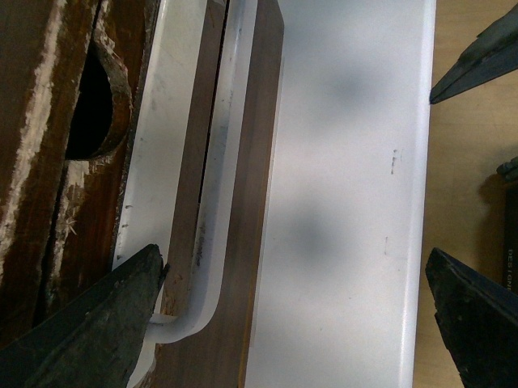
Give the straight-line distance between the handle at pixel (218,202) and the tool tip. Use a full sentence. Measured at the fingertips, my distance to the handle at pixel (218,202) is 31 mm.
